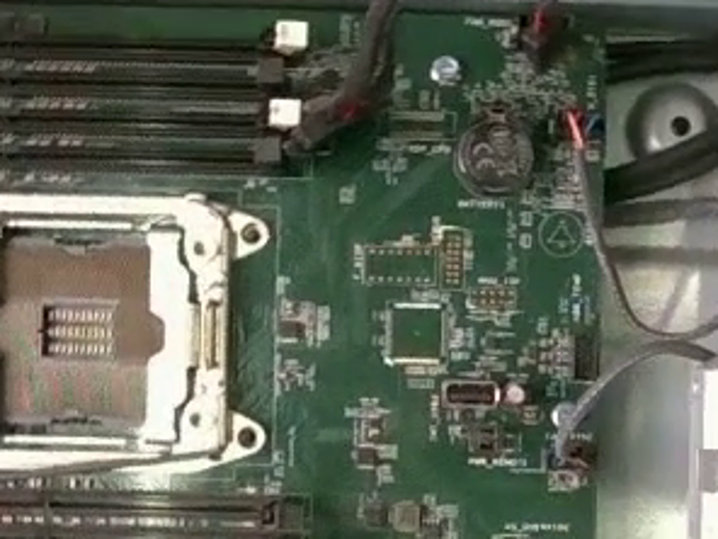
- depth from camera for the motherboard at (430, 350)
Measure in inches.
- That's 10 inches.
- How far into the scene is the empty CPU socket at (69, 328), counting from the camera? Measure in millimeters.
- Around 274 millimeters.
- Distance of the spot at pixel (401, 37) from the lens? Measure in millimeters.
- Around 276 millimeters.
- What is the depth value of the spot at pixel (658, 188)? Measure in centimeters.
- Roughly 28 centimeters from the viewpoint.
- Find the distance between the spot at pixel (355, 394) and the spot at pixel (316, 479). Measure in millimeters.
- I'd say 26 millimeters.
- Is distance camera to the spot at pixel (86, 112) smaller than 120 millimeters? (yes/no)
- no
